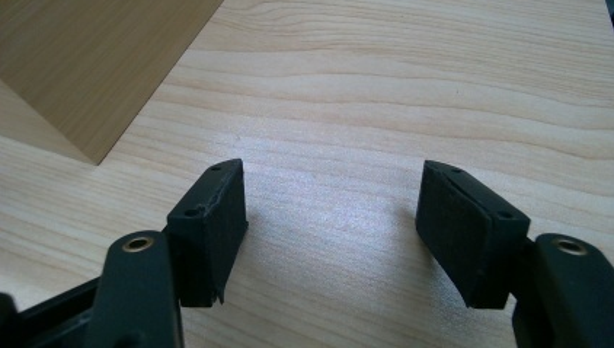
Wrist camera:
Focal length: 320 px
Please estimate how far the surface at column 387, row 93 lies from the surface at column 381, row 296.
=> Approximately 8.2 cm
Please tell me the depth of the surface at column 608, row 222 as seen from the camera.
=> Approximately 10.5 cm
How far does the surface at column 591, row 174 lie from the point of view of this shot?
=> Approximately 11.5 cm
What's the range from the camera to the surface at column 563, row 42?
=> Approximately 15.0 cm
So how far away from us is the surface at column 381, row 296 in this picture?
=> Approximately 9.4 cm
What's the depth of the surface at column 184, row 60 in this frame?
=> Approximately 14.4 cm
depth of the surface at column 475, row 283
=> Approximately 6.7 cm
